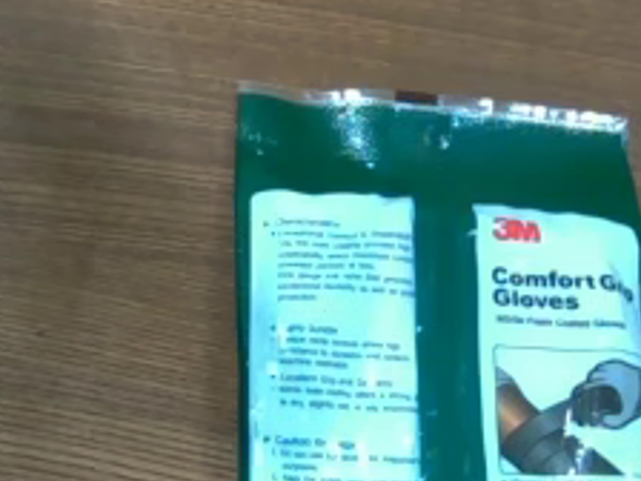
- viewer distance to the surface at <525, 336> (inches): 11.5
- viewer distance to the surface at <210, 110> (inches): 12.4
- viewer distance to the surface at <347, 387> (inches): 10.8
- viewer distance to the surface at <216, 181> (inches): 12.0
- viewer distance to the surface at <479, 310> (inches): 11.5
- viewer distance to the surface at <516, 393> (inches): 11.2
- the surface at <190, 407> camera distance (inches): 10.8
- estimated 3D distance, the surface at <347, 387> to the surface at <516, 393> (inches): 2.0
